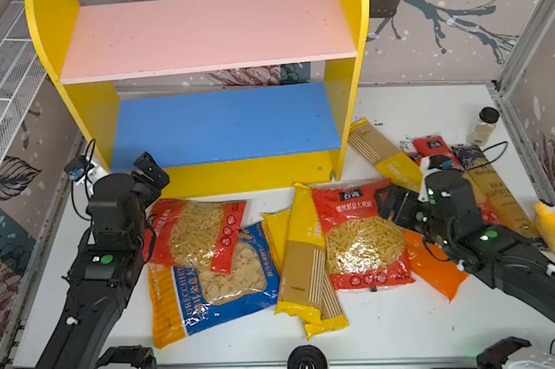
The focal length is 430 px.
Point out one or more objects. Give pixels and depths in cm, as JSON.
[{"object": "small spice bottle", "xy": [482, 129], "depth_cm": 104.9}]
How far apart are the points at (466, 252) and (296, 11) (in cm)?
49.6
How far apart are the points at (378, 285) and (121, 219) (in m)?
0.521
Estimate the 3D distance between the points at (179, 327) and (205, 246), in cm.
15.2
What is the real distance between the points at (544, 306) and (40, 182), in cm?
102.4
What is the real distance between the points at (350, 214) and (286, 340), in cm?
26.9
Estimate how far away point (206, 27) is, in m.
0.768
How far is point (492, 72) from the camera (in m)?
1.244
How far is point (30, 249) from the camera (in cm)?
96.8
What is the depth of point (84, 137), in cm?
80.0
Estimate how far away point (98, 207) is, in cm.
58.4
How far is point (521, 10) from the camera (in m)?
1.087
